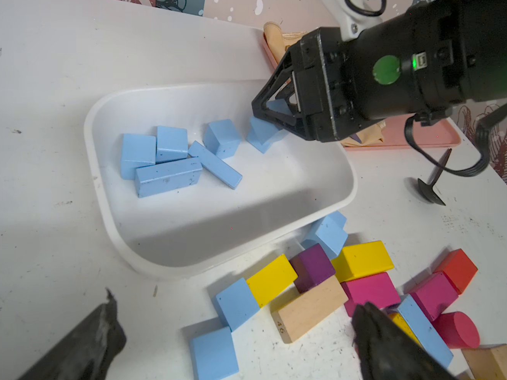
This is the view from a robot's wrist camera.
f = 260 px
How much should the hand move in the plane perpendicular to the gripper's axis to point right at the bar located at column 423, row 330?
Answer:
Right 7.5 inches and down 6.5 inches
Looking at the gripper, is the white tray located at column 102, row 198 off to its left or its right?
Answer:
Left
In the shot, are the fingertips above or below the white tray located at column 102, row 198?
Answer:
Below
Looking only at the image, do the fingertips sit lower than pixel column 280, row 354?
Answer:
No
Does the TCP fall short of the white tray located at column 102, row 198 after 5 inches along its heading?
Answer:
No
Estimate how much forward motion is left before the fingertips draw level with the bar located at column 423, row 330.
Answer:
3.9 inches
